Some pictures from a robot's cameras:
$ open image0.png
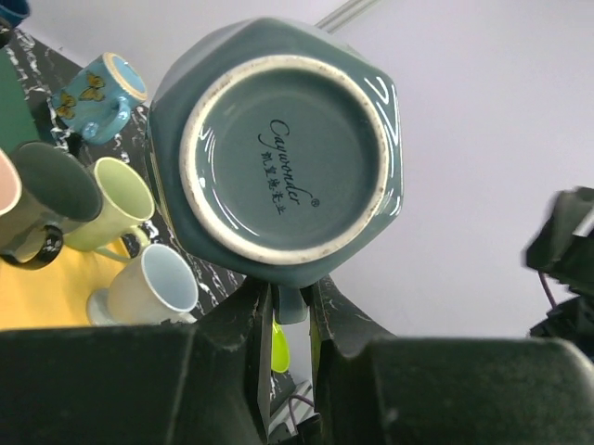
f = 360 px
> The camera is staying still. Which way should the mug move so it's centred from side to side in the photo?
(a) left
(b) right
(b)
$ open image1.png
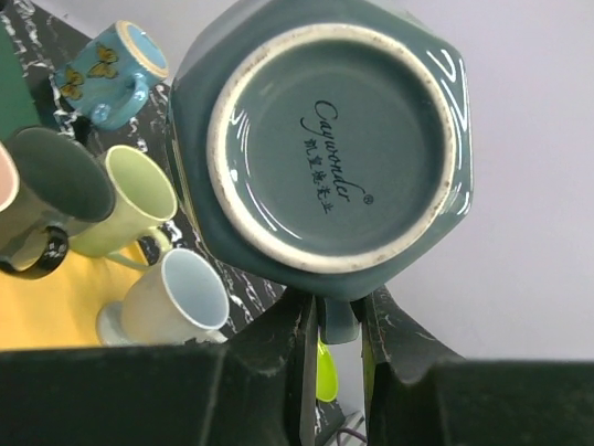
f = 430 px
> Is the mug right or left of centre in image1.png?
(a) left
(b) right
(a)
